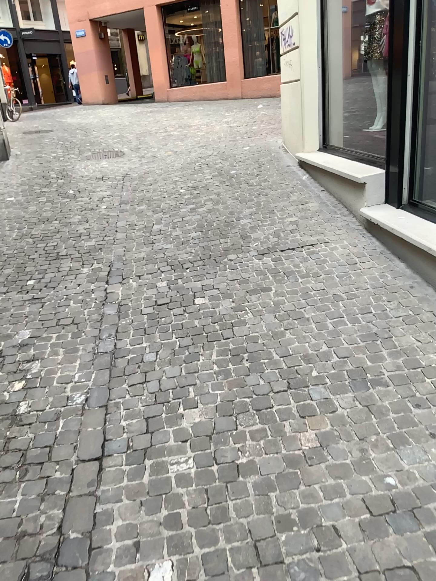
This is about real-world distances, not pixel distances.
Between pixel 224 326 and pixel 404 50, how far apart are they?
8.73 ft

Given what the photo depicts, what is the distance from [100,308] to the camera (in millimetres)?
3635

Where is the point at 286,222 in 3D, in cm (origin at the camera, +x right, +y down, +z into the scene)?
(68, -61, 476)

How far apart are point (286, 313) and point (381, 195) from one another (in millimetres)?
1723

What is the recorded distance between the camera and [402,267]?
367 cm

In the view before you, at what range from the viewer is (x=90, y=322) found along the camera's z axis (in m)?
3.46

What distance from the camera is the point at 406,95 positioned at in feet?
12.6

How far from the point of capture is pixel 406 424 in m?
2.28

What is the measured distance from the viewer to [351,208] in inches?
184

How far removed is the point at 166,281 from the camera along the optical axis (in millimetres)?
3922

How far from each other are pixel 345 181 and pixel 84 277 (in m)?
2.76

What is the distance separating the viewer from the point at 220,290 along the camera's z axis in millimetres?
3656

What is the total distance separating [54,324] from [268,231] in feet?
7.07

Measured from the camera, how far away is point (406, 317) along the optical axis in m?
3.06

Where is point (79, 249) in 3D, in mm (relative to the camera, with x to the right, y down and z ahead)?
(-1350, -339, 4766)

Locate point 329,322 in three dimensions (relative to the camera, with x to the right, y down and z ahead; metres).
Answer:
(0.71, 0.24, 3.09)
